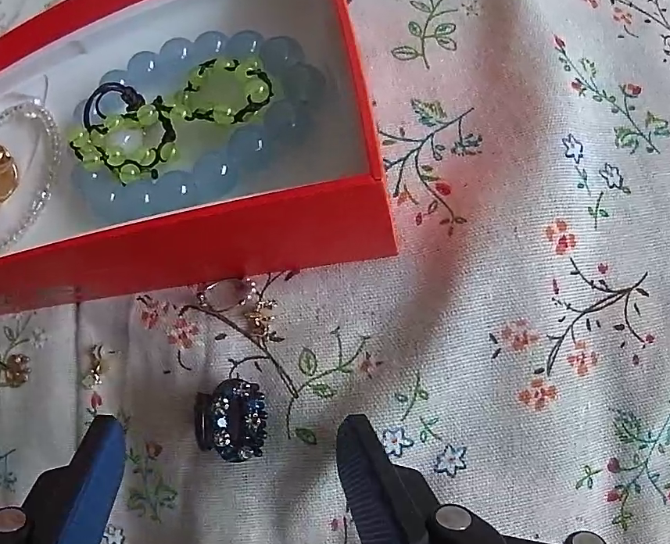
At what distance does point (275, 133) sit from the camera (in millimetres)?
114

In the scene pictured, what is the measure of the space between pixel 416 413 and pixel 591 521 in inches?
2.66

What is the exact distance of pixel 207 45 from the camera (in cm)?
12.5

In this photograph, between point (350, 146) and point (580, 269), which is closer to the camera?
point (350, 146)

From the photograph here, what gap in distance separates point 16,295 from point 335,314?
111 mm

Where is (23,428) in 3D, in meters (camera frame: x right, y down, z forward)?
(-0.122, 0.062, 0.155)

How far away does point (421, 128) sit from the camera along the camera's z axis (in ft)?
0.512

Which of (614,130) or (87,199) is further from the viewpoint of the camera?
(614,130)

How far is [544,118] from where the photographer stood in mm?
144

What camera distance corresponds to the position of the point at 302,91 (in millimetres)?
115

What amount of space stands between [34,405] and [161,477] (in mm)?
65

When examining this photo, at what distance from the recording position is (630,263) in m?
0.134

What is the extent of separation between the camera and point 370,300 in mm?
143

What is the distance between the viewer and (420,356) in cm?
13.1

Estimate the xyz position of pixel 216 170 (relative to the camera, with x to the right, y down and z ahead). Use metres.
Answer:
(-0.029, -0.026, 0.115)

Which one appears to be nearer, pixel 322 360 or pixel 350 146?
pixel 350 146

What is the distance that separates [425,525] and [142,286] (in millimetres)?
117

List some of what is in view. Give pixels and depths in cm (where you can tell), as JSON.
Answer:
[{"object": "red box", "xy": [170, 257], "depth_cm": 12.3}, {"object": "green bead bracelet", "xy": [170, 120]}, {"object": "dark blue hair clip", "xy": [231, 420], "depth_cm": 12.5}, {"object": "gold ornament", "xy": [6, 371], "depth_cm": 16.2}]
